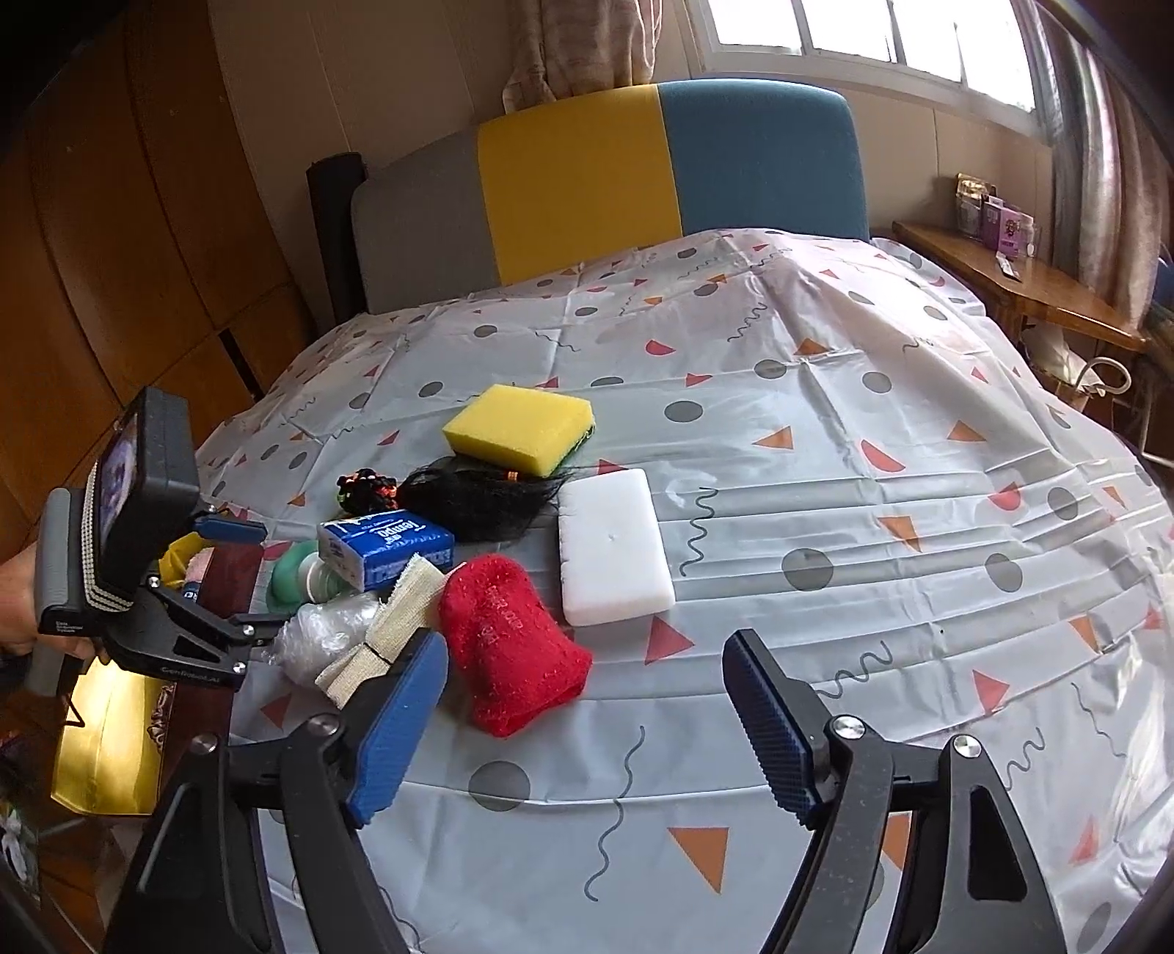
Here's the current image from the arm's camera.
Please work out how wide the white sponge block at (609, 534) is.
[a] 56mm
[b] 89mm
[a] 56mm
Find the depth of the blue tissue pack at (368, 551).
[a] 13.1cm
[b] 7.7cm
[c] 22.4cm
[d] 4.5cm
[c] 22.4cm
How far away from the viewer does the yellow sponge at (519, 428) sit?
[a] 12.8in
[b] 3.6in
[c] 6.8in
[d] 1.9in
[a] 12.8in
